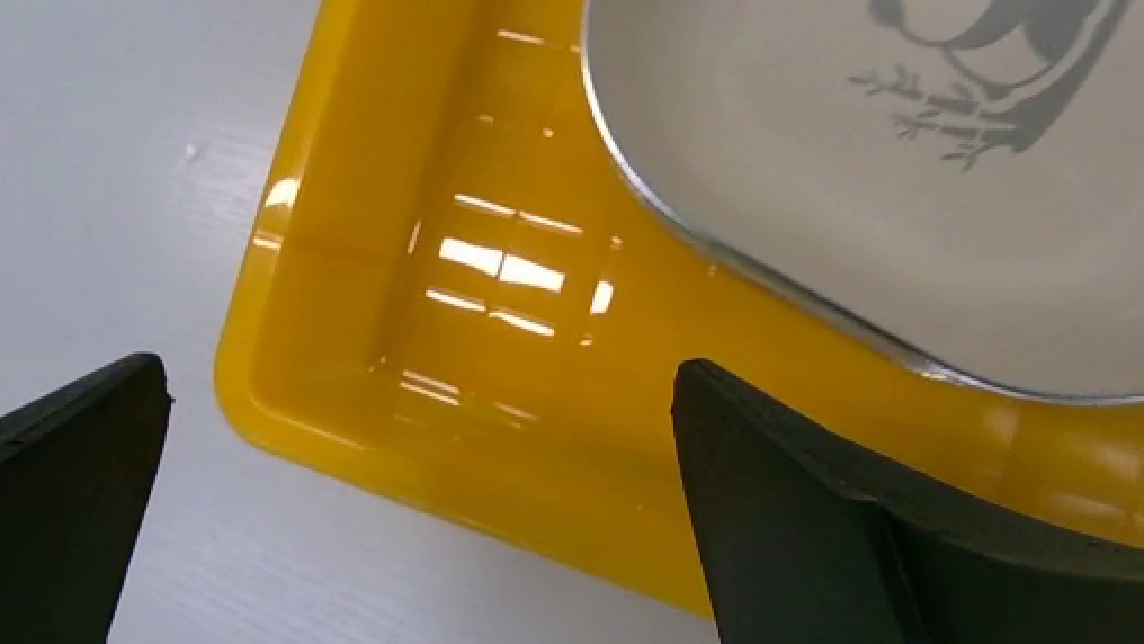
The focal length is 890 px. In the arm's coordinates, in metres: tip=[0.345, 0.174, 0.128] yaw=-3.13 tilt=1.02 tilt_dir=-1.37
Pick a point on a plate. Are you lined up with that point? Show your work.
Plate: at (868, 10)
Going straight down, the gripper lands at: (539, 374)
Error right in the image: about 0.084 m
Error up in the image: about 0.083 m
Image right, in the arm's axes = (cos(yaw), sin(yaw)) = (cos(-3.13), sin(-3.13)) = (-1.000, -0.012)
Image up, in the arm's axes = (-sin(yaw), cos(yaw)) = (0.012, -1.000)
Move = error right * image right + error up * image up = 0.084 * (-1.000, -0.012) + 0.083 * (0.012, -1.000) = (-0.083, -0.084) m
Goal = tip + move = (0.345, 0.174) + (-0.083, -0.084) = (0.262, 0.090) m
Length of the move = sqrt((-0.083)^2 + (-0.084)^2) = 0.118 m
Lined up (within 0.02 m)? 0.118 >= 0.02, so no
